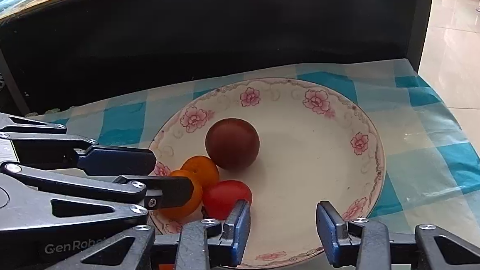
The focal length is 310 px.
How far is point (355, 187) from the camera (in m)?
0.21
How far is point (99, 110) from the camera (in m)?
0.32
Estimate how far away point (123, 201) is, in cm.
12.0
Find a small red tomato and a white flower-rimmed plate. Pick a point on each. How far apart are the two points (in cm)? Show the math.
Small red tomato: pixel (226, 198), depth ≈ 19.7 cm
White flower-rimmed plate: pixel (324, 155), depth ≈ 24.5 cm
Gap across the image ≈ 7.5 cm
Depth gap = 24.5 - 19.7 = 4.8 cm
Total distance = √(gap across the image² + depth gap²) = √(7.5² + 4.8²) = 8.9 cm
